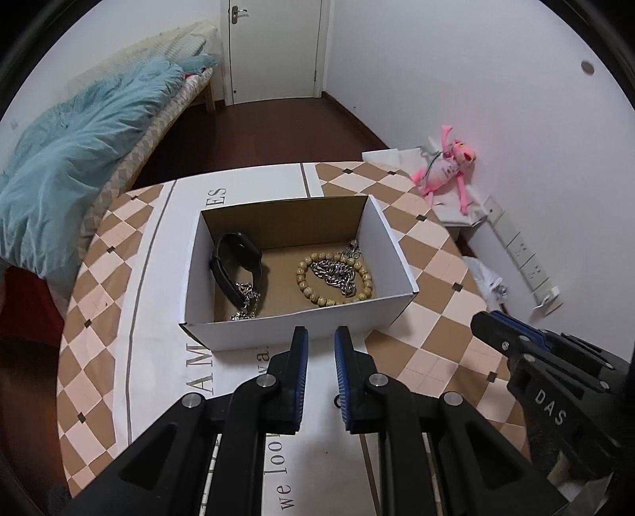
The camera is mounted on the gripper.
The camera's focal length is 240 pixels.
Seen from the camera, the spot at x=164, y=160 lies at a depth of 119.4 centimeters.
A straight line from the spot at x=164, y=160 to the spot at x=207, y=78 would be 68.2 centimeters long.
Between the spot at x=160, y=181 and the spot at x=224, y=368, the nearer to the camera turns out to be the spot at x=224, y=368.
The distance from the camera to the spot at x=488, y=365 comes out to 20.9 centimeters.
